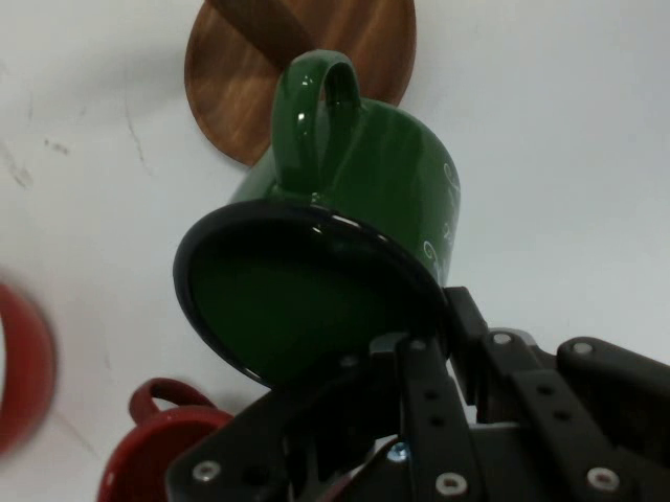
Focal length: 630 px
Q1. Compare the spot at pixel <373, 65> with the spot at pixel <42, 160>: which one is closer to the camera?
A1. the spot at pixel <373, 65>

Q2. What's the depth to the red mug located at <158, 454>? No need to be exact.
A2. 30 cm

